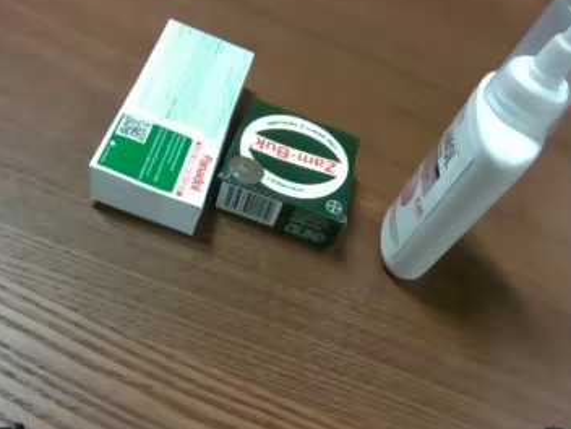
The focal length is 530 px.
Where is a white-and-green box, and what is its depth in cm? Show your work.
Pixel: (154, 161)
Opposite edges: (123, 107), (223, 142)
Size in the image = √((223 − 123)² + (142 − 107)²) = 106 px
Actual size ≈ 4.8 cm
Distance = focal length × actual size / size in the image = 530 × 4.8 / 106 = 24.0 cm
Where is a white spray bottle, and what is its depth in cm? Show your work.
Pixel: (489, 147)
Opposite edges: (464, 107), (531, 161)
Size in the image = √((531 − 464)² + (161 − 107)²) = 86 px
Actual size ≈ 3.4 cm
Distance = focal length × actual size / size in the image = 530 × 3.4 / 86 = 21.0 cm
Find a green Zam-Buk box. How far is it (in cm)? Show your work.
Pixel: (287, 169)
Opposite edges: (229, 151), (351, 197)
Size in the image = √((351 − 229)² + (197 − 151)²) = 130 px
Actual size ≈ 6.3 cm
Distance = focal length × actual size / size in the image = 530 × 6.3 / 130 = 25.7 cm
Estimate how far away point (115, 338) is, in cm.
21.4
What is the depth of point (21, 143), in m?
0.249
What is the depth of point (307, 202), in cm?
25.0
